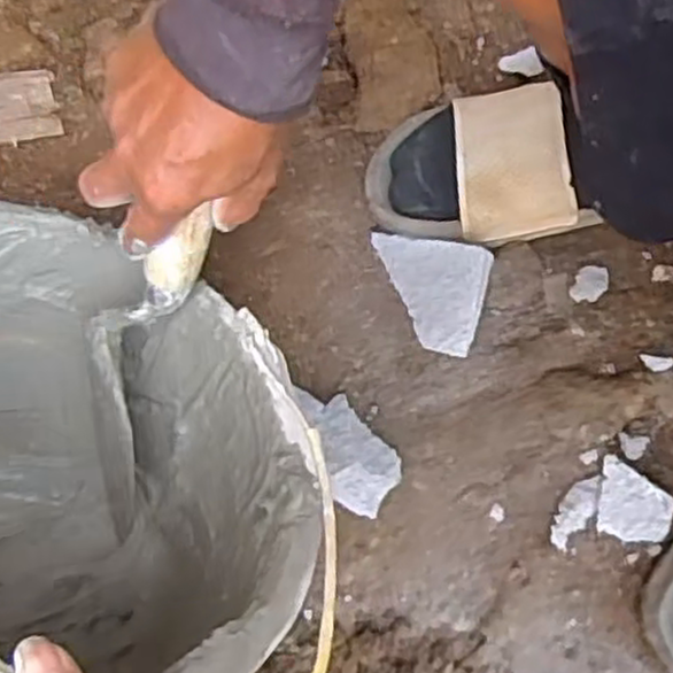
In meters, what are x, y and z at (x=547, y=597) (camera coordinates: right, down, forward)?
(0.127, 0.158, 0.555)

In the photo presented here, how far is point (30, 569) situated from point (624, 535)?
14.45 inches

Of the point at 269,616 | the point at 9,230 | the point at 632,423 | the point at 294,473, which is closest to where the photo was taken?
the point at 269,616

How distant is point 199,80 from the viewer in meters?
0.337

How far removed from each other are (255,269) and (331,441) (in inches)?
4.92

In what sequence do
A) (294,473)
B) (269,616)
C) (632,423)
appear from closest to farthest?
(269,616), (294,473), (632,423)

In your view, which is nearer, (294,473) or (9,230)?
(294,473)

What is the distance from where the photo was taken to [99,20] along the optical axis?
61.8 cm

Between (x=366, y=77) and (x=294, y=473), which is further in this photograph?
(x=366, y=77)

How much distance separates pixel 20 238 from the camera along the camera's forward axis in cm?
47.4

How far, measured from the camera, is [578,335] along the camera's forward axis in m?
0.606

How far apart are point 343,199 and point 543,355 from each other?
0.575ft

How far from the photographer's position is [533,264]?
616 mm

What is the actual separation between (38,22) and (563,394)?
0.455m

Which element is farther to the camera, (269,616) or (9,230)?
(9,230)

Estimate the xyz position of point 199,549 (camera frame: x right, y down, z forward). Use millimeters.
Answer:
(-77, 117, 487)

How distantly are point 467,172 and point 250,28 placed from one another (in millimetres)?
292

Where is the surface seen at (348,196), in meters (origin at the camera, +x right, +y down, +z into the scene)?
(0.008, -0.101, 0.626)

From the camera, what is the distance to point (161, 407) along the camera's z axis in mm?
508

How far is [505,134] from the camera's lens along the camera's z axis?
0.586 metres

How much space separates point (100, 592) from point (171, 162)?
291 mm

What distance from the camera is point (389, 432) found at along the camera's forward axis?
58.6cm

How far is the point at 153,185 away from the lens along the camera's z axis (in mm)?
366
